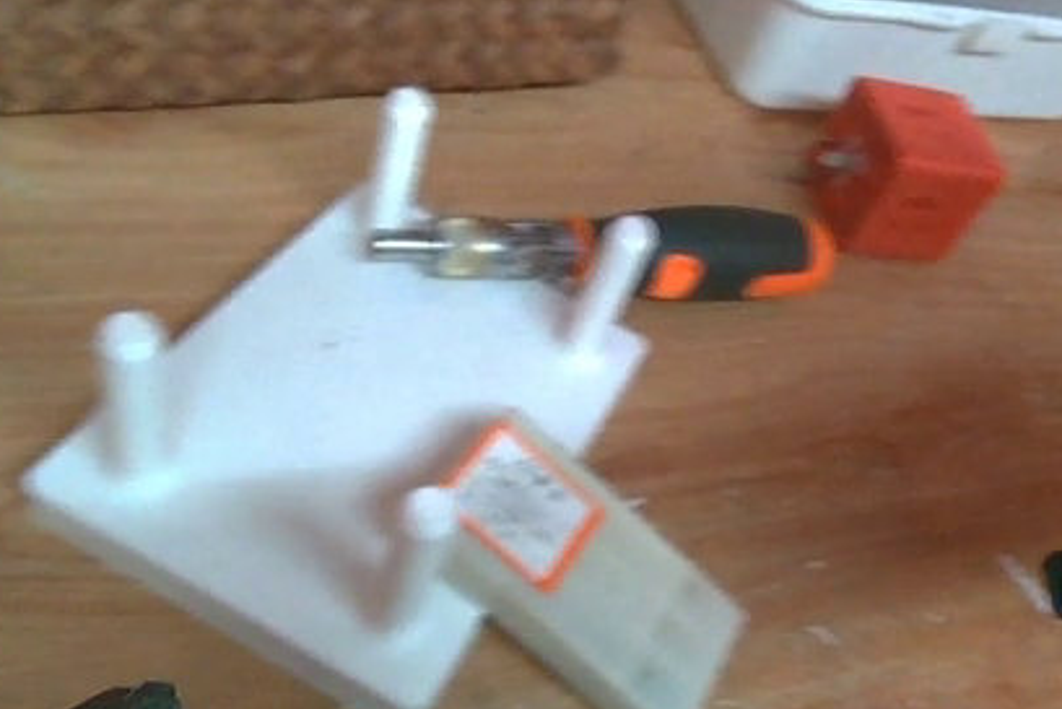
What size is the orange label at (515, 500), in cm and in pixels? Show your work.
Actual span ≈ 4.1 cm
Edges: (469, 459), (578, 555)
Span in the image = √((578 - 469)² + (555 - 459)²) = 145 px
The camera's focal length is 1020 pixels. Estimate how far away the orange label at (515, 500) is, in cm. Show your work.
Depth = focal length × actual span / span in the image = 1020 × 4.1 / 145 = 28.8 cm
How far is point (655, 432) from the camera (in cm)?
36.3
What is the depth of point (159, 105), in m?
0.366
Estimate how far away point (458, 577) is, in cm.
27.8
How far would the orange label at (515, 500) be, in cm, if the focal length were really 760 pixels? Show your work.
Depth = focal length × actual span / span in the image = 760 × 4.1 / 145 = 21.5 cm
